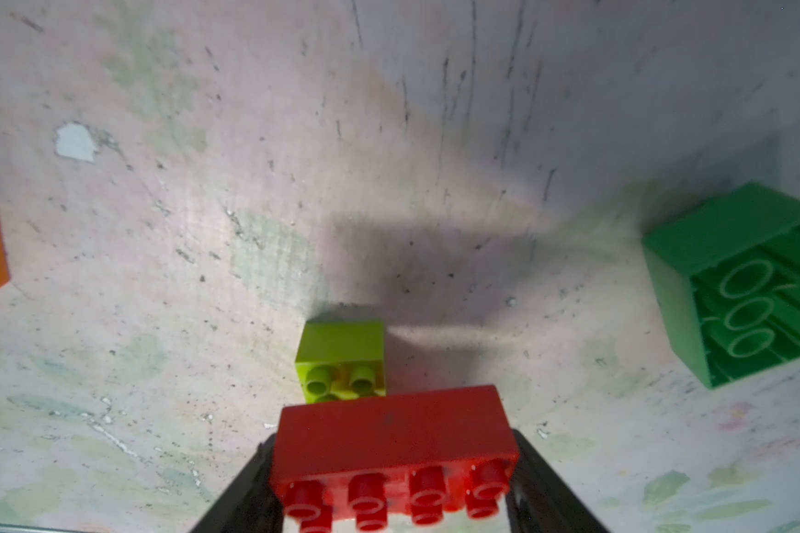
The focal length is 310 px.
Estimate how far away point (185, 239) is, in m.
0.105
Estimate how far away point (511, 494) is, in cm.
8.3
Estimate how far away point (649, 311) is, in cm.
12.6
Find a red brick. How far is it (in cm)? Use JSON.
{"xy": [394, 439], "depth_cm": 7.8}
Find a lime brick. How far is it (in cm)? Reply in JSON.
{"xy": [339, 350], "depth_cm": 11.4}
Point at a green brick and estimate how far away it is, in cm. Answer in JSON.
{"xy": [728, 276], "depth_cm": 9.0}
